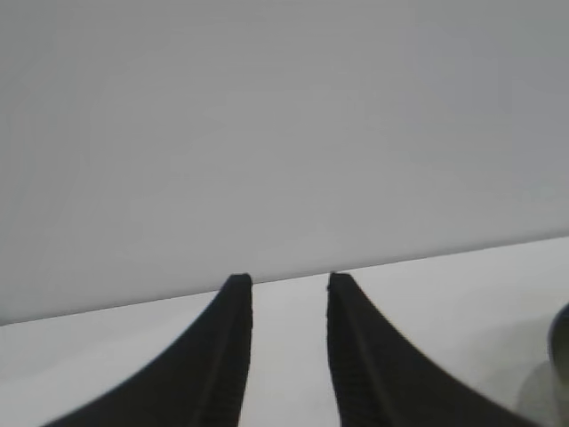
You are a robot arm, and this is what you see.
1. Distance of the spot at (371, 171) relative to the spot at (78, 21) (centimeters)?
35.8
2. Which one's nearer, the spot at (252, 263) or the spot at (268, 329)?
spot at (268, 329)
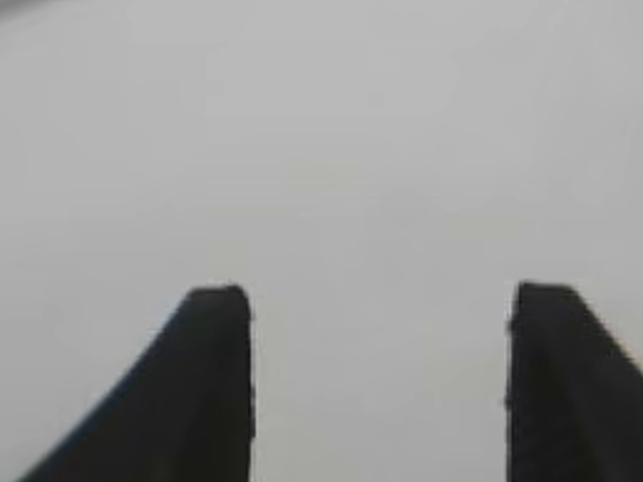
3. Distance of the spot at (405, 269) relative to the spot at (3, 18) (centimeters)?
16.3
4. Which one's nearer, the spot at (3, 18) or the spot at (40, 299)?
spot at (40, 299)
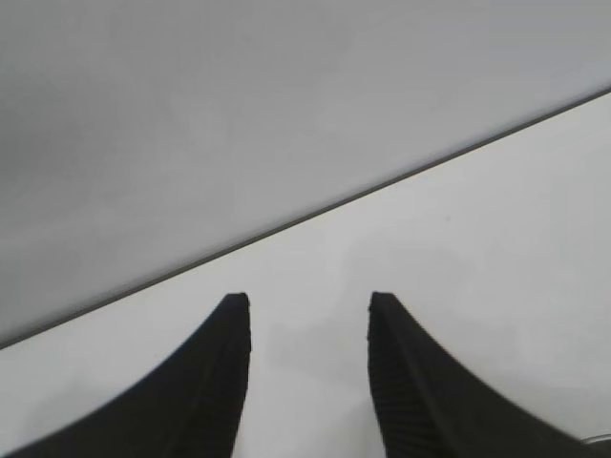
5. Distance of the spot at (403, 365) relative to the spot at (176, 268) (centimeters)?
33.0
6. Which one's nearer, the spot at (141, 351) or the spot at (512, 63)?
spot at (141, 351)
